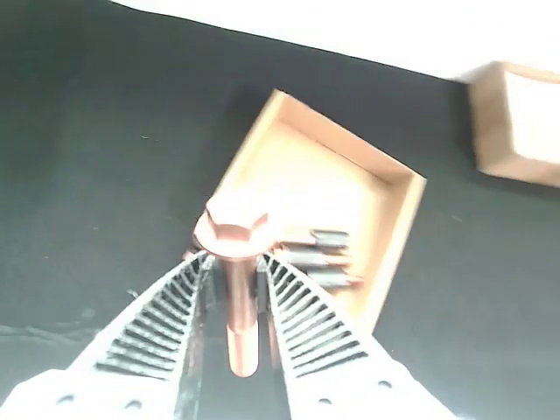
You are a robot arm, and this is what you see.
Find which of the point at column 316, row 162 and the point at column 55, row 222 lies farther from the camera. The point at column 316, row 162
Find which of the point at column 427, row 267 and the point at column 305, row 325 lies farther from the camera. The point at column 427, row 267
Say the depth of the point at column 398, row 360. 0.354 metres
what depth is the point at column 290, row 220 at 0.361 metres
